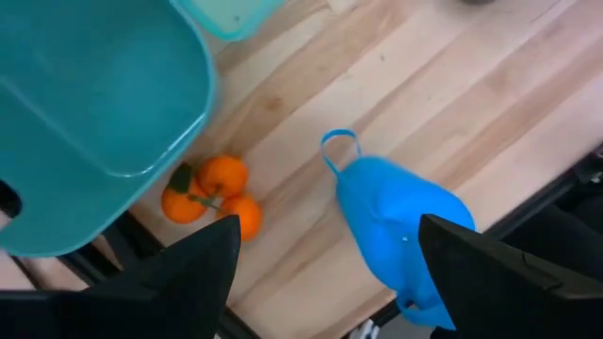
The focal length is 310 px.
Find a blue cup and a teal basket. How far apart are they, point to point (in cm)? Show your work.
Blue cup: pixel (400, 226), depth ≈ 17.3 cm
Teal basket: pixel (85, 104), depth ≈ 28.0 cm
Gap in the image plane ≈ 27.4 cm
Depth gap = 28.0 - 17.3 = 10.7 cm
Distance = √(gap in the image plane² + depth gap²) = √(27.4² + 10.7²) = 29.4 cm
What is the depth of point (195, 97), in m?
0.28
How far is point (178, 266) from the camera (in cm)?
6.6
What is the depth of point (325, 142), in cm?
30.3
